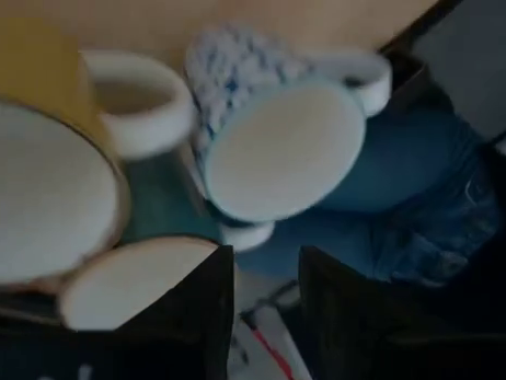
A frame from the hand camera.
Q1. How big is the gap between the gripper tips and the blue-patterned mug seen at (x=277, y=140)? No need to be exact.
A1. Approximately 0.08 metres.

